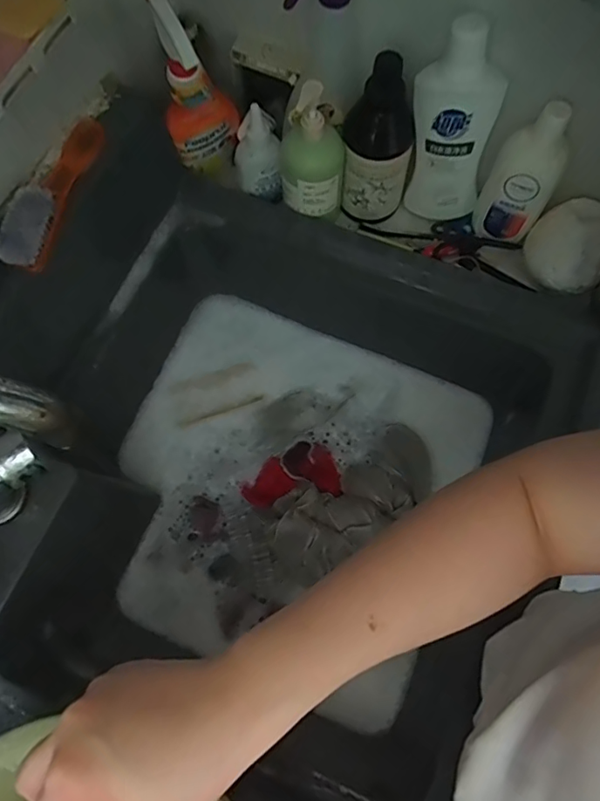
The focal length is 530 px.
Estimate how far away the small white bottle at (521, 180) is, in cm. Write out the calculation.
Edges: (562, 100), (492, 239)
Real span ≈ 18.2 cm
Span in the image = √((562 − 492)² + (239 − 100)²) = 156 px
Distance from the camera = focal length × real span / span in the image = 530 × 18.2 / 156 = 61.8 cm
